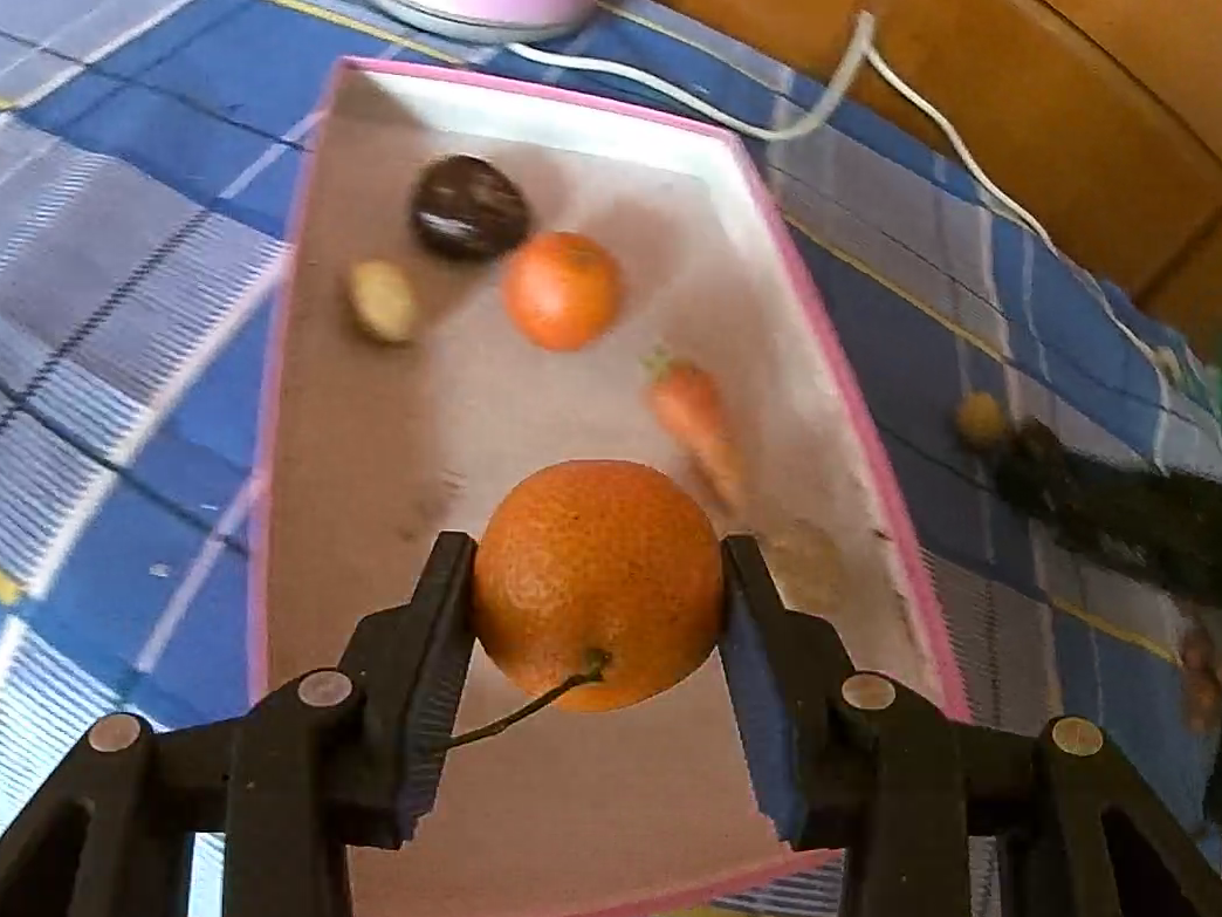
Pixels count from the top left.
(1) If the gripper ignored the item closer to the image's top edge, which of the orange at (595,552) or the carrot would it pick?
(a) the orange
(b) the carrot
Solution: a
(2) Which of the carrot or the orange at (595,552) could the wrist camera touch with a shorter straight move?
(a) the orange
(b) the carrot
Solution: a
